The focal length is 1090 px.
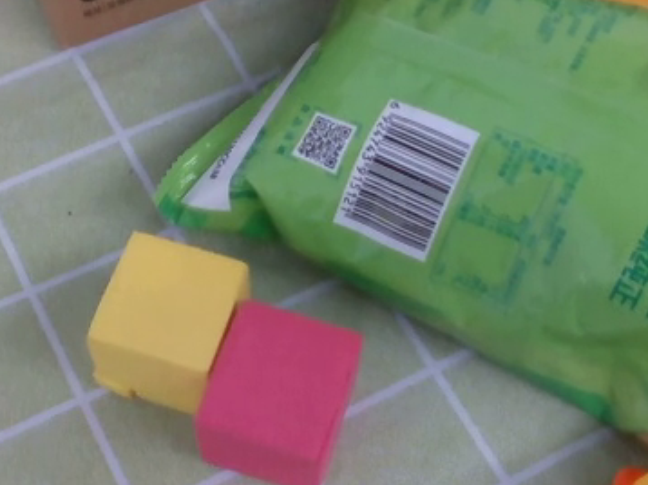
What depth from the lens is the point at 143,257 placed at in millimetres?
313

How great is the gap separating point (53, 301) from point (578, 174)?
6.54 inches

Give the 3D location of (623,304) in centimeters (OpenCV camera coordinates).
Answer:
(8.0, 1.7, 29.6)

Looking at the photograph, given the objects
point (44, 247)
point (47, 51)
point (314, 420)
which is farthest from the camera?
point (47, 51)

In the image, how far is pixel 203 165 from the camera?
345 millimetres

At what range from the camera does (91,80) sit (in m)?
0.39

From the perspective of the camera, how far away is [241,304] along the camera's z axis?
0.31 m

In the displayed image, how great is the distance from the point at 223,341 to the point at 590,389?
0.11 metres

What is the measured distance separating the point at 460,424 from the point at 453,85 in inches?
3.98

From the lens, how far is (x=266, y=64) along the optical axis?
39.8 cm

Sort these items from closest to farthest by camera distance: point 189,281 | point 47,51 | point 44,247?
point 189,281 → point 44,247 → point 47,51

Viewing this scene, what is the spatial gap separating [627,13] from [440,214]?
0.247ft

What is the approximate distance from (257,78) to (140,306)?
0.12 m

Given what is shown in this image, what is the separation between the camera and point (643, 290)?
29.3 centimetres

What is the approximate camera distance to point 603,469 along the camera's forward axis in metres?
0.32

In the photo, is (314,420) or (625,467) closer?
(314,420)

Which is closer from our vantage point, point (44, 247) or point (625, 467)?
point (625, 467)

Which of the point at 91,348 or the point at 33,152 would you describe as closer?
the point at 91,348

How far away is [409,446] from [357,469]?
0.02m

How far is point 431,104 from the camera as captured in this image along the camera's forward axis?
31.3 centimetres

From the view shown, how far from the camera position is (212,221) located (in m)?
0.34

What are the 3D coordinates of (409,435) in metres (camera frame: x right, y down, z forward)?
(0.026, 0.058, 0.328)

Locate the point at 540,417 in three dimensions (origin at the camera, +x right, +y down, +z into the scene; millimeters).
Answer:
(66, 53, 332)
